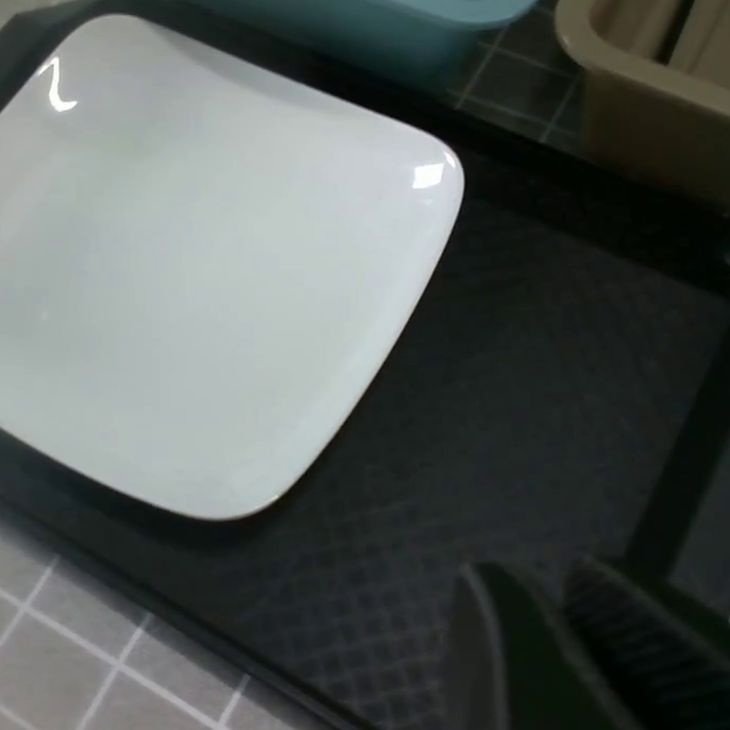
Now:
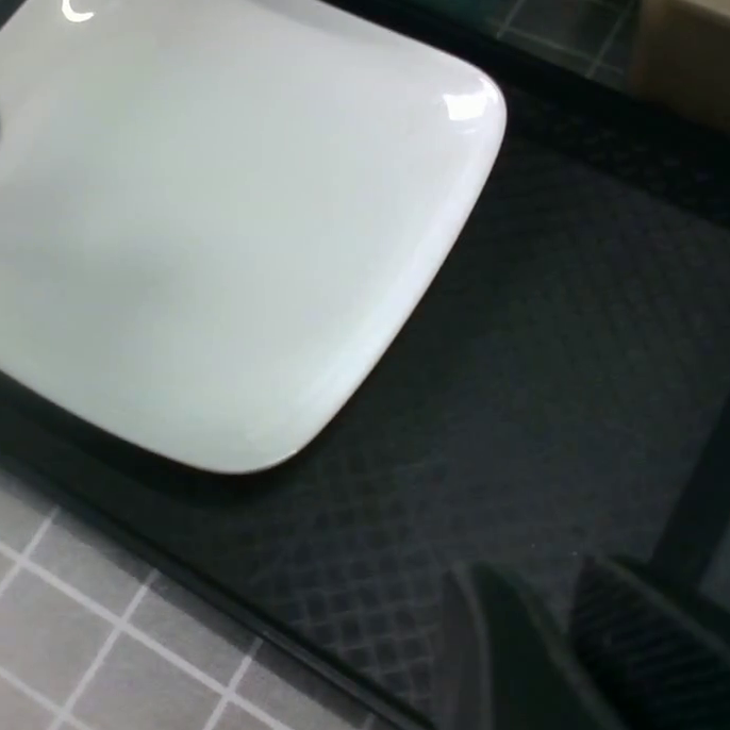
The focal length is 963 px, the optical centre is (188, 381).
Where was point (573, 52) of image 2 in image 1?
[527, 118]
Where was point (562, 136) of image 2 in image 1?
[519, 197]
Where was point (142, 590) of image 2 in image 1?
[137, 632]
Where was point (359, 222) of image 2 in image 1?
[331, 283]
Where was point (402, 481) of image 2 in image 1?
[377, 523]
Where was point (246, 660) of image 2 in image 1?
[235, 695]
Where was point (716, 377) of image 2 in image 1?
[667, 418]
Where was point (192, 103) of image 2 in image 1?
[175, 176]
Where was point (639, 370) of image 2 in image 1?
[595, 413]
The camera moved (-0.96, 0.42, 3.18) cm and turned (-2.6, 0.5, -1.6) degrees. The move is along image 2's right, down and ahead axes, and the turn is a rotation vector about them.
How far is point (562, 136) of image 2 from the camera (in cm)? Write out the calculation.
Match in image 1: (519, 197)
Lens distortion: small
With the camera's turn undone = (519, 197) rotated by (2.6, -0.5, 1.6) degrees = (518, 161)
Parallax in x = 518 - 562 = -44 px
Pixels from centre = 518 - 188 = 330 px
Depth = (focal length * move right - pixels from centre * move ahead) / parallax = (963 * (-0.96) - 330 * 3.18) / (-44) = (-924.48 - 1049.4) / (-44) = -1973.88 / (-44) = 44.9 cm
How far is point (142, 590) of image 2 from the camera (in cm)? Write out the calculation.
Match in image 1: (137, 632)
Lens distortion: small
With the camera's turn undone = (137, 632) rotated by (2.6, -0.5, 1.6) degrees = (123, 584)
Parallax in x = 123 - 142 = -19 px
Pixels from centre = 123 - 188 = -65 px
Depth = (focal length * move right - pixels from centre * move ahead) / parallax = (963 * (-0.96) - (-65) * 3.18) / (-19) = (-924.48 - (-206.7)) / (-19) = -717.78 / (-19) = 37.8 cm
